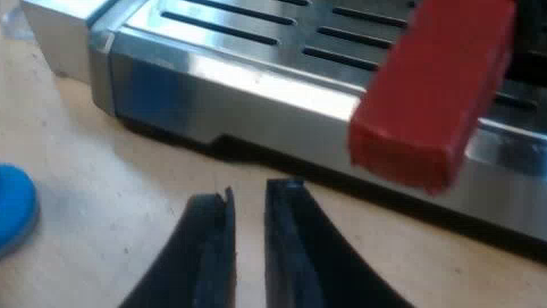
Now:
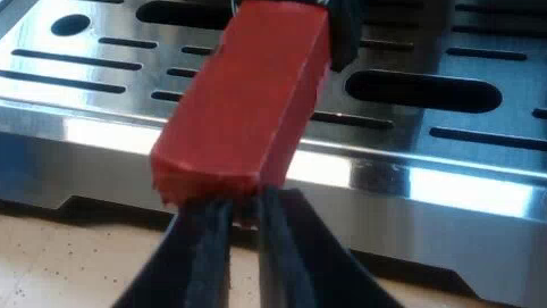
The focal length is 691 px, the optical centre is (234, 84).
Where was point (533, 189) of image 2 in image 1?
out of view
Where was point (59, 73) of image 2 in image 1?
[219, 21]
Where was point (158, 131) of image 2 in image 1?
[306, 85]
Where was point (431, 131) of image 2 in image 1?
out of view
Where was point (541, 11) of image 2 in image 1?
out of view
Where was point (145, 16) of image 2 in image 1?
out of view
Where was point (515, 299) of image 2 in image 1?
out of view
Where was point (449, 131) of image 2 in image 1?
out of view
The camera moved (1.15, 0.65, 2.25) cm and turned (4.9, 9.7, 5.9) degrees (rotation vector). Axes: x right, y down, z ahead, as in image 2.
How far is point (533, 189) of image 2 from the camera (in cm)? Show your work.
In image 1: out of view, so can't triangulate
Estimated depth ≈ 21.8 cm
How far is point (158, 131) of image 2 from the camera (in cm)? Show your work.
In image 1: (306, 85)
Lens distortion: small
Without the rotation = (306, 85) rotated by (-4.9, -9.7, -5.9) degrees = (192, 143)
Shift in x = 192 − 158 = 34 px
Pixels from centre = 192 − 234 = -42 px
Depth = (focal length × move right − pixels from centre × move ahead) / shift = (691 × 1.15 − (-42) × 2.25) / 34 = (794.65 − (-94.5)) / 34 = 889.15 / 34 = 26.2 cm
